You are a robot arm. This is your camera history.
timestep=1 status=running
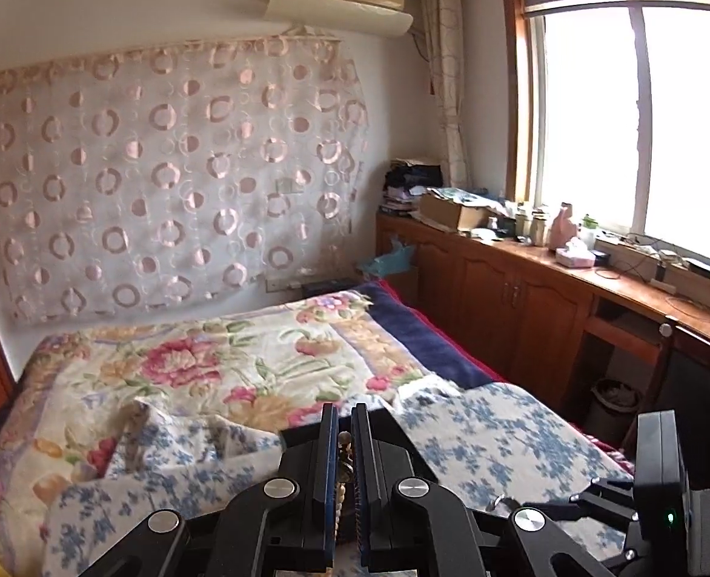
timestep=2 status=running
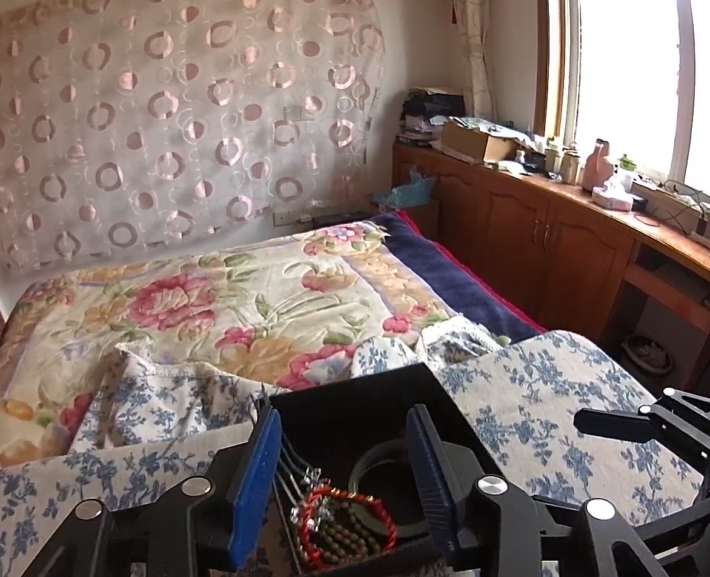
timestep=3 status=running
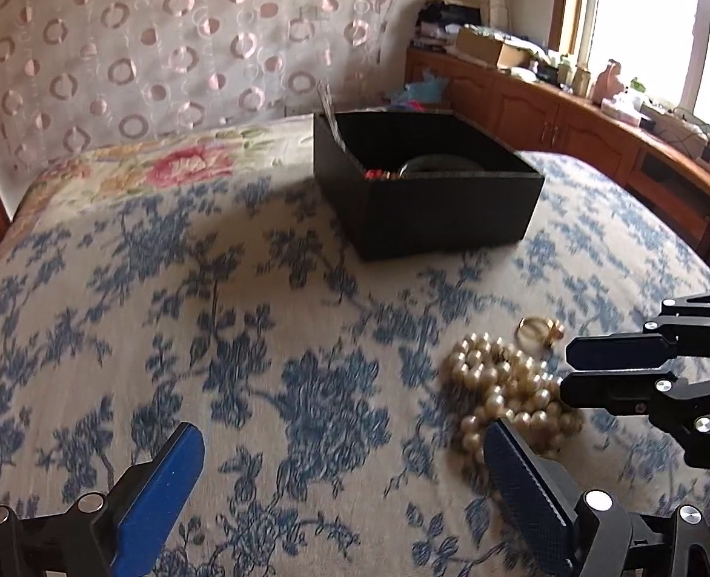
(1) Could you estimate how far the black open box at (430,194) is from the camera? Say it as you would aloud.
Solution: Twenty centimetres.
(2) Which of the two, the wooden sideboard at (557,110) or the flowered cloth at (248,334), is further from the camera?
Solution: The wooden sideboard.
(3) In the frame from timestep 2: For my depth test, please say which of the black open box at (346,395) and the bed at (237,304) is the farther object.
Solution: The bed.
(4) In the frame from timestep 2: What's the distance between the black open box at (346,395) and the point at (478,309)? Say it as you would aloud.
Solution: Eighty centimetres.
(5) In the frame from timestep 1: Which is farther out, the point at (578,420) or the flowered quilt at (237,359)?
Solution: The point at (578,420).
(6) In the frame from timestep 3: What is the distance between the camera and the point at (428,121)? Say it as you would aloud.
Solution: Twenty-nine centimetres.
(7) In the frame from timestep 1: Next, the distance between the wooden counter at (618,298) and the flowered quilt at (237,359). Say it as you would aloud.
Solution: One hundred thirty-three centimetres.
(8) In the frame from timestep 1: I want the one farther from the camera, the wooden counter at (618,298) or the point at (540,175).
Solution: The point at (540,175).
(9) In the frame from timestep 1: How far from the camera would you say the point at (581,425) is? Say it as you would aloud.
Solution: One hundred forty-three centimetres.
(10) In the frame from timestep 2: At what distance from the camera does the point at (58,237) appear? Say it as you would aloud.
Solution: One hundred forty-nine centimetres.
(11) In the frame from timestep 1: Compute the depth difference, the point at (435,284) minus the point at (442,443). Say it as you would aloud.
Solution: One hundred fifty-seven centimetres.
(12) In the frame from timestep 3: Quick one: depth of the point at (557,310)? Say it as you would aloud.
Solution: Twenty-one centimetres.
